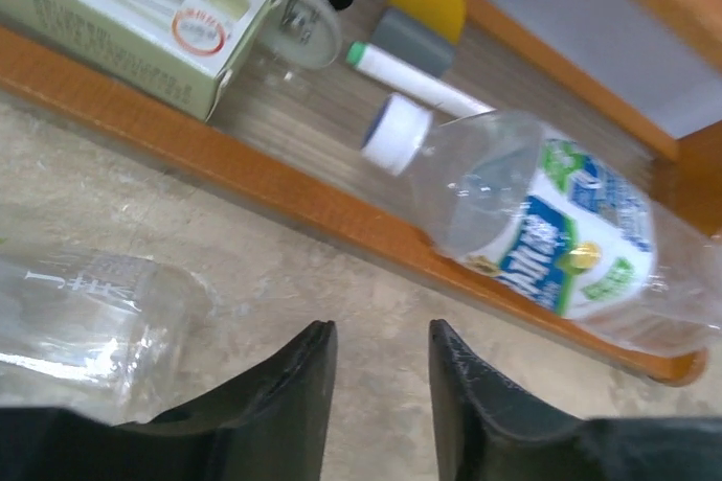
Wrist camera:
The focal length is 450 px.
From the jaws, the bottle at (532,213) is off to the right as seen in the photo.
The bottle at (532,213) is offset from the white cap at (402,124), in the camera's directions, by 0.05 meters to the right, 0.04 meters down and 0.00 meters back.
